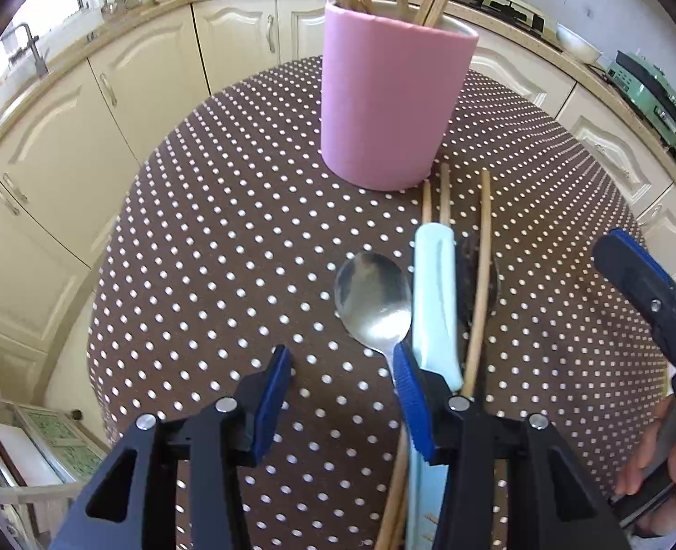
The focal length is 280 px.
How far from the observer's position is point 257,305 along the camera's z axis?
5.74 inches

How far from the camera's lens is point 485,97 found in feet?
0.87

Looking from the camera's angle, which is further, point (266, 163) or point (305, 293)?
point (266, 163)

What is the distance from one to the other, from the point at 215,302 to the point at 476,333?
0.14 meters

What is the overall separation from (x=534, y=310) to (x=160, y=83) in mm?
1212

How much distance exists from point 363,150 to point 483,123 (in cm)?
18.3

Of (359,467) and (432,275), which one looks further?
(432,275)

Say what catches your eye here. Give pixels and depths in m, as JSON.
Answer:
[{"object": "metal spoon", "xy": [372, 294], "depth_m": 0.149}, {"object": "pink holder", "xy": [391, 98], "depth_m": 0.116}, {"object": "dark spoon", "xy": [466, 267], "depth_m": 0.153}, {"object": "light-blue handled utensil", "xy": [434, 304], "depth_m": 0.136}]

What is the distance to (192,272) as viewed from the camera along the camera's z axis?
151mm

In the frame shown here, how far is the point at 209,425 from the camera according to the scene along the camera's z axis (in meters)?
0.06

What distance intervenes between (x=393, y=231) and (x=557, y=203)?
182 millimetres

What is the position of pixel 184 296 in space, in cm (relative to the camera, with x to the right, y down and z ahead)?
(-8.9, 1.2, 14.5)

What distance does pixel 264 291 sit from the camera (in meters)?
0.15

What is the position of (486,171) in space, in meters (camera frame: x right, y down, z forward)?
(0.119, -0.083, 0.190)

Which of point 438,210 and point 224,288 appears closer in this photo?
point 224,288

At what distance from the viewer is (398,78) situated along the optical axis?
10.4 cm

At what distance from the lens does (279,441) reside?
11.8cm

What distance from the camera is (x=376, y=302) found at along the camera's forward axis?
0.15 metres
